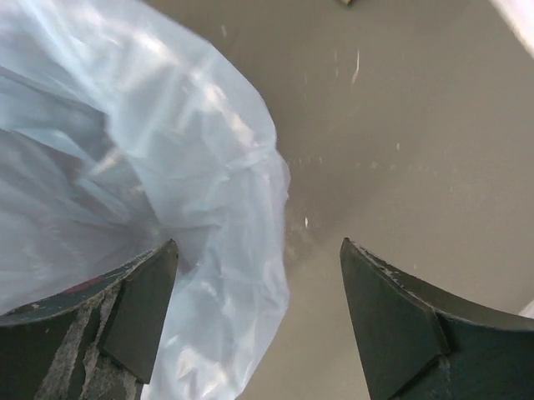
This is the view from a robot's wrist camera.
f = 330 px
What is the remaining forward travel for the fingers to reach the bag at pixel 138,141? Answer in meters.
That'd be 0.071 meters.
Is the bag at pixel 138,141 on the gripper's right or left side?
Easy: left.
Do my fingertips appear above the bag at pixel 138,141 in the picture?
No.
